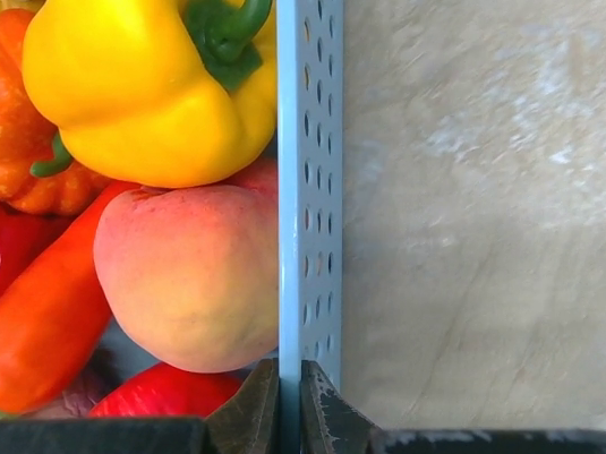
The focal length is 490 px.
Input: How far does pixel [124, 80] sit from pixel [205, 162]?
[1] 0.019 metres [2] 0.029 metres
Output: 2
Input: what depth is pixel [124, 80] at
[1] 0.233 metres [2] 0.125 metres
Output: 2
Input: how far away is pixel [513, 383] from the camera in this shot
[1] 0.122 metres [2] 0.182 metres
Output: 2
